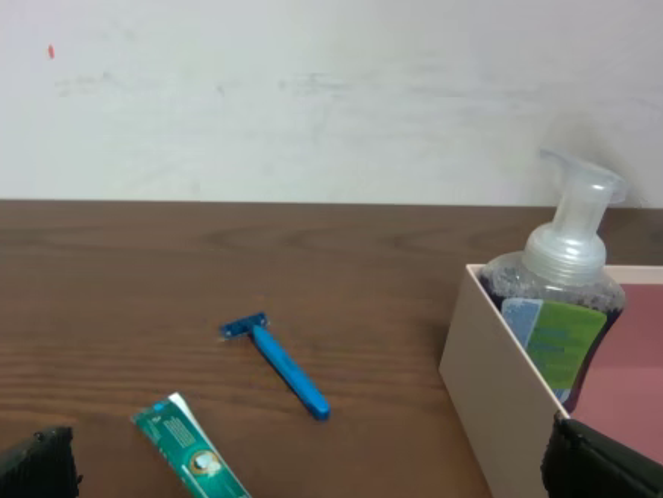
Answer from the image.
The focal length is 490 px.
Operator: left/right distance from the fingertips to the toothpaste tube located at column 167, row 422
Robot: Left 8.0 centimetres.
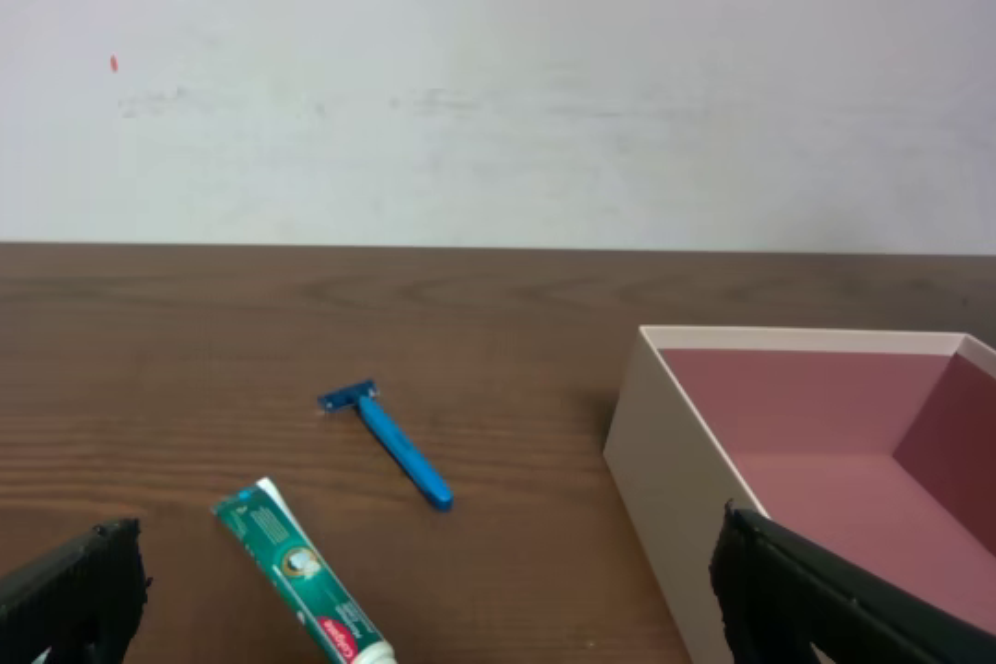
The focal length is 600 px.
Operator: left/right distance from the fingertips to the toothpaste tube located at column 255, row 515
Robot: Left 8.0 centimetres.
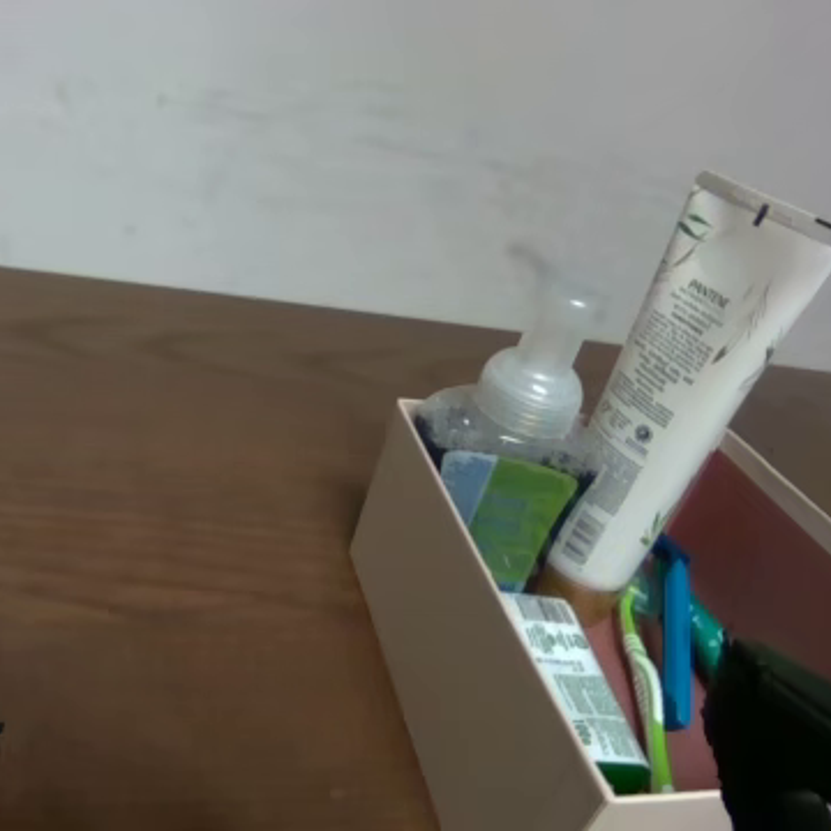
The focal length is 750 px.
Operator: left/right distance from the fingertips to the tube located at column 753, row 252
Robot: Right 16.1 centimetres.
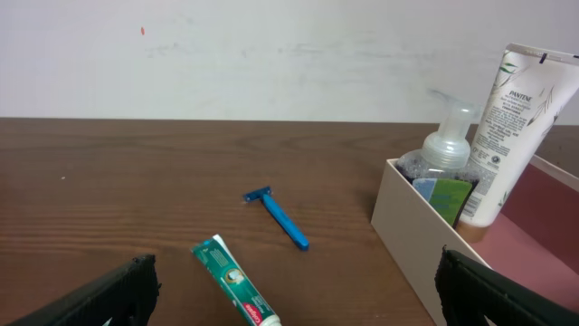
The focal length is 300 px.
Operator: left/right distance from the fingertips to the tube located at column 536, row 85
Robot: Right 21.6 centimetres.
